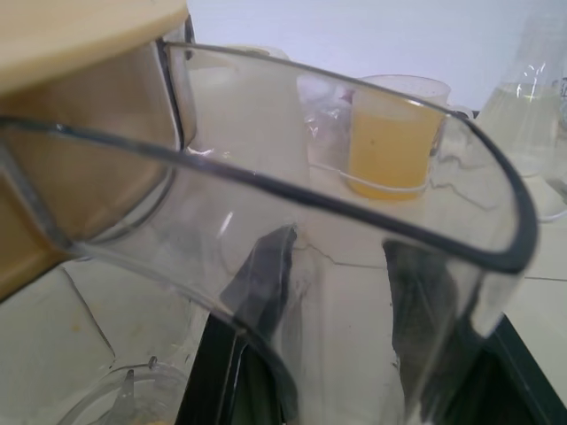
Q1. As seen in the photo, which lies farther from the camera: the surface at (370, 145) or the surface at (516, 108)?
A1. surface at (516, 108)

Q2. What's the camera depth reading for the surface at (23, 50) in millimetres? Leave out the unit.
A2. 130

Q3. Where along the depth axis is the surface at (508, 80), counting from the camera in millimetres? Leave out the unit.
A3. 340

